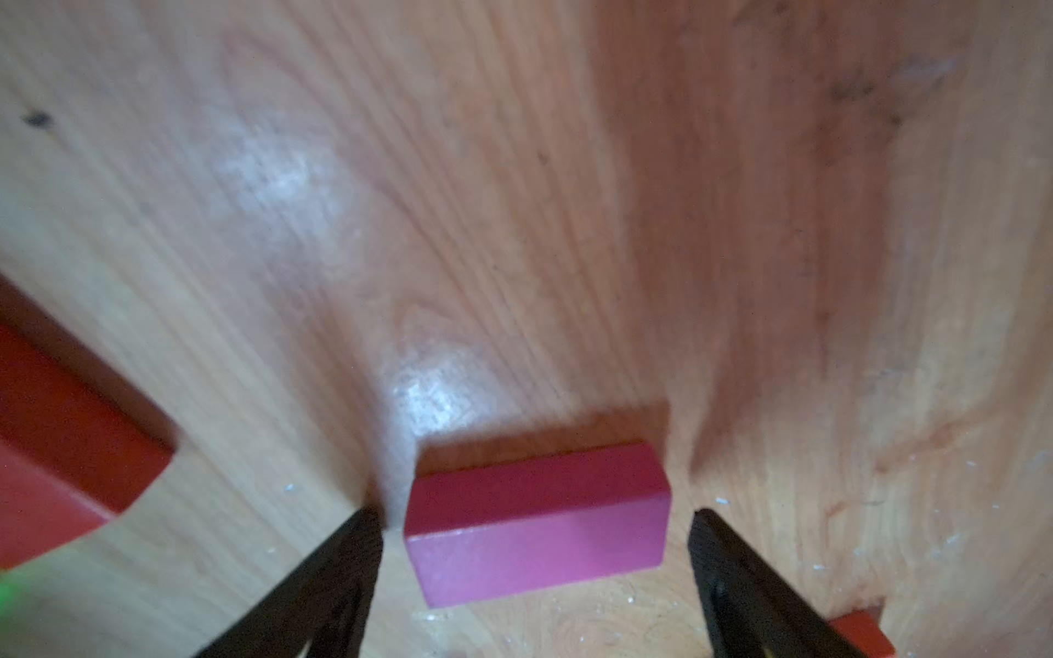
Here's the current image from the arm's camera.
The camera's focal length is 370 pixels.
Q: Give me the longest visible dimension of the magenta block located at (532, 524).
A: 5.9 centimeters or so.
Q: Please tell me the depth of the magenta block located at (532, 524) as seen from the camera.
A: Close to 8.1 centimeters.
